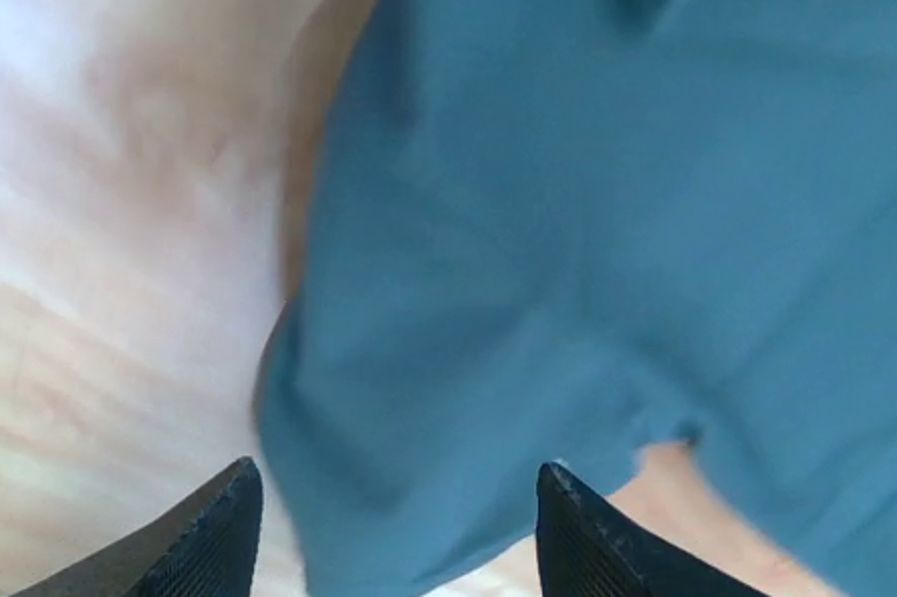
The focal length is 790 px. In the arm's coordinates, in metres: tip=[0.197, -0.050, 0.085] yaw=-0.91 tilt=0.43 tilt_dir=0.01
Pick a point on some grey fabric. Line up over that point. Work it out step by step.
Grey fabric: at (678, 168)
Where the gripper would land: (330, 326)
Offset right in the image ≈ 0.101 m
Offset up in the image ≈ 0.033 m
Image right, in the arm's axes = (cos(yaw), sin(yaw)) = (cos(-0.91), sin(-0.91)) = (0.614, -0.790)
Image up, in the arm's axes = (-sin(yaw), cos(yaw)) = (0.790, 0.614)
Move = offset right × image right + offset up × image up = 0.101 × (0.614, -0.790) + 0.033 × (0.790, 0.614) = (0.088, -0.060) m
Target = tip + move = (0.197, -0.050) + (0.088, -0.060) = (0.285, -0.110) m
Distance to move = √(0.088² + (-0.060)²) = 0.107 m
Already lined up (within 0.02 m)? 0.107 ≥ 0.02, so no
